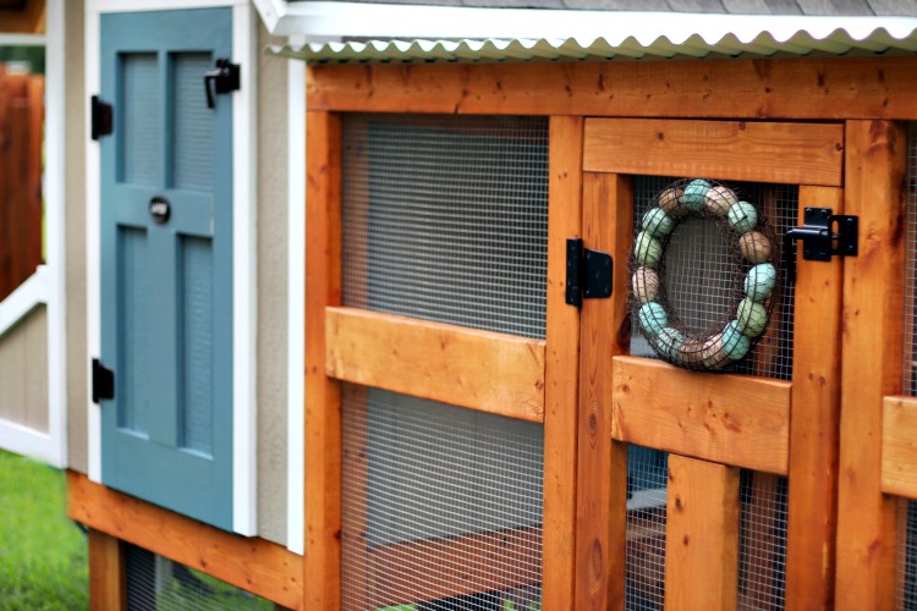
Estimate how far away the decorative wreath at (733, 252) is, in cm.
267.6
